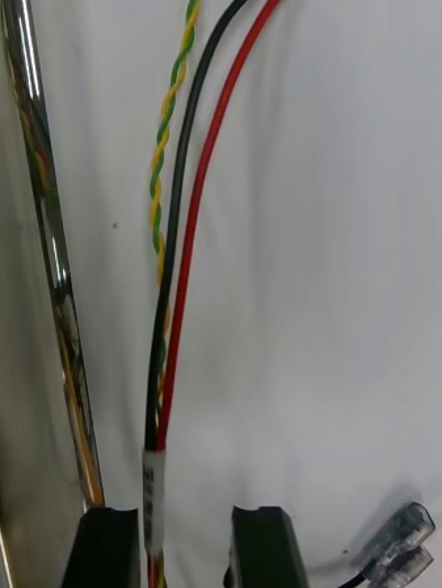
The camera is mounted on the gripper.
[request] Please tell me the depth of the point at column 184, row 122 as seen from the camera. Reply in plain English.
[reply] Roughly 10.6 centimeters from the viewpoint.
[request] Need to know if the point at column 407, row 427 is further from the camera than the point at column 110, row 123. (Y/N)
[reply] Y.
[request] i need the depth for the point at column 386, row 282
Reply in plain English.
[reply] It's about 11.6 centimeters away.
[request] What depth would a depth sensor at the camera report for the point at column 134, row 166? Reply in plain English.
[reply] The depth is 10.9 centimeters.
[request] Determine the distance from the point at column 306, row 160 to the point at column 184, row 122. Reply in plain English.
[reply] About 2.7 centimeters, straight-line.
